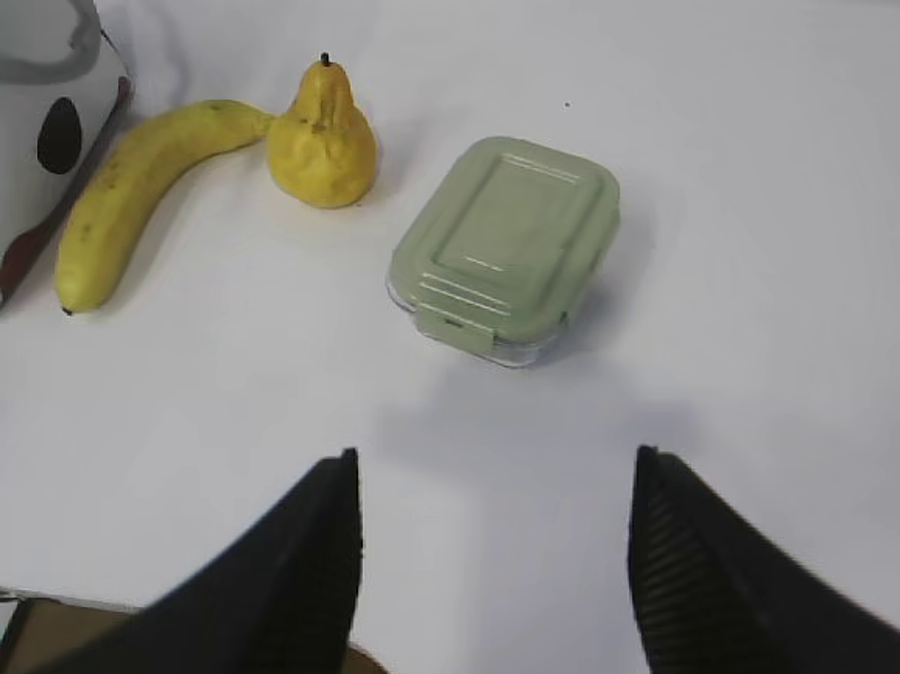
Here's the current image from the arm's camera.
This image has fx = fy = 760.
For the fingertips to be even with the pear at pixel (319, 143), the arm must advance 38.7 cm.
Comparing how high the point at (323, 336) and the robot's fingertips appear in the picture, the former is higher.
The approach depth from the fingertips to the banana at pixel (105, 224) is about 35.7 cm.
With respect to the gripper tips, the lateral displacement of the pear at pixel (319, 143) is 10.1 cm left.
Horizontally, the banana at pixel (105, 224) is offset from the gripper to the left.
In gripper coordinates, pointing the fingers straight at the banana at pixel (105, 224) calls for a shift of 22.7 cm left and 5.2 cm down.
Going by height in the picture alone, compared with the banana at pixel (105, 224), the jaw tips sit lower.
